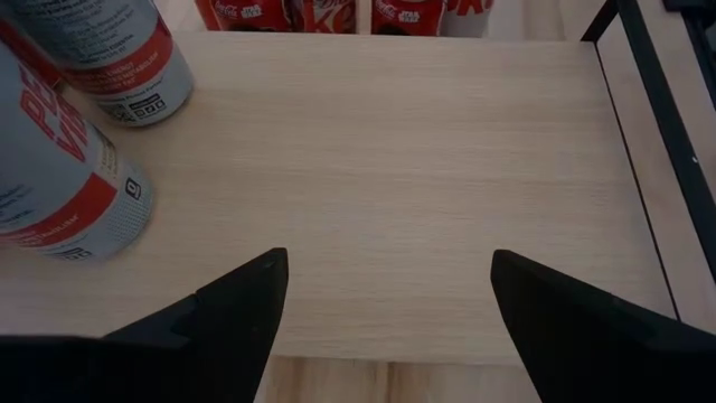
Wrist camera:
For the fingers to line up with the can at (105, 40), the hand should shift 12.1 cm left.
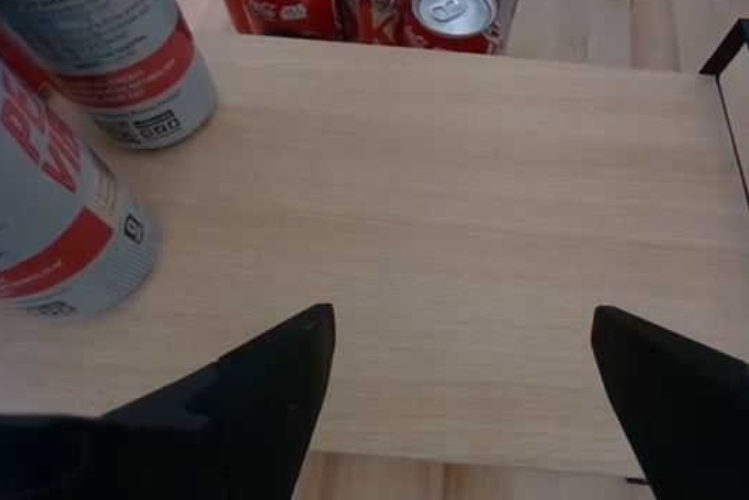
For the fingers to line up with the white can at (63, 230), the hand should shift 11.7 cm left.
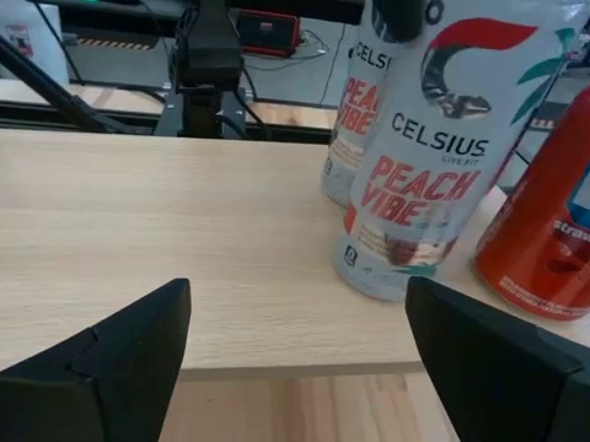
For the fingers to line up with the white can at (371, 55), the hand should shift 4.4 cm right.
